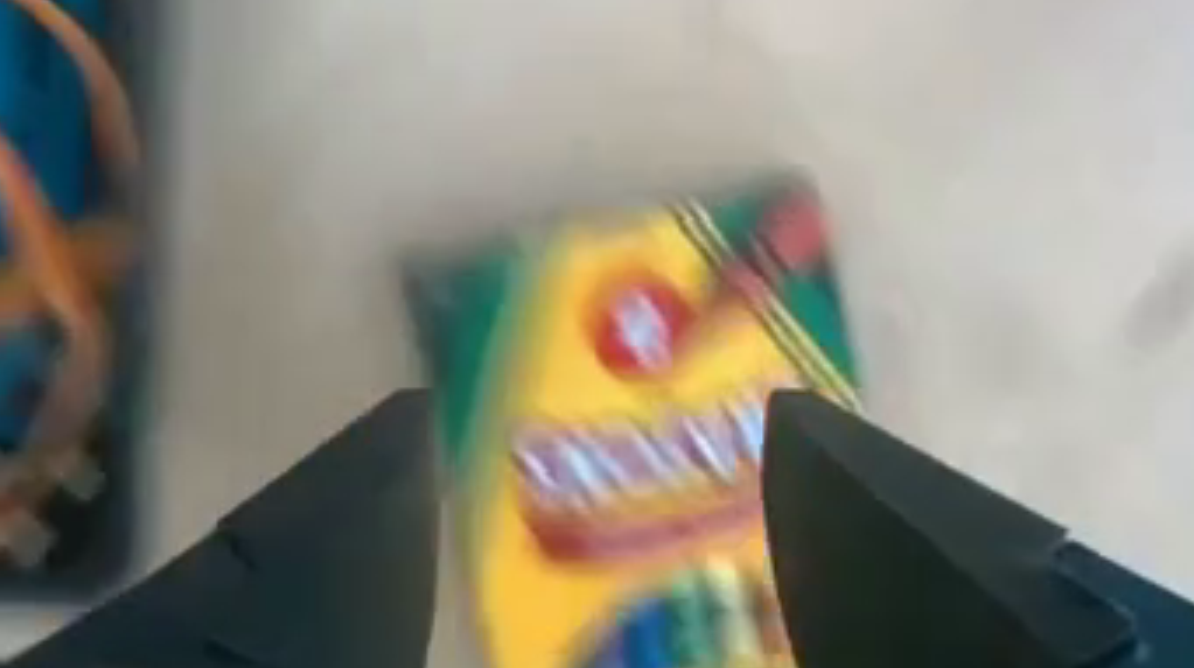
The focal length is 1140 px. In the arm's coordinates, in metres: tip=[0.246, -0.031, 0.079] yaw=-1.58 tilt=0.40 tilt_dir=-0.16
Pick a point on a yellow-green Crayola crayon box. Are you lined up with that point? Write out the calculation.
Yellow-green Crayola crayon box: at (618, 327)
Going straight down, the gripper lands at: (525, 384)
Gap right in the picture: about 0.015 m
Gap up in the picture: about 0.009 m
Picture right, in the arm's axes = (cos(yaw), sin(yaw)) = (cos(-1.58), sin(-1.58)) = (-0.009, -1.000)
Picture up, in the arm's axes = (-sin(yaw), cos(yaw)) = (1.000, -0.009)
Move = gap right * picture right + gap up * picture up = 0.015 * (-0.009, -1.000) + 0.009 * (1.000, -0.009) = (0.009, -0.015) m
Target = tip + move = (0.246, -0.031) + (0.009, -0.015) = (0.255, -0.046) m
Distance to move = sqrt(0.009^2 + (-0.015)^2) = 0.017 m
Lined up (within 0.02 m)? 0.017 < 0.02, so yes
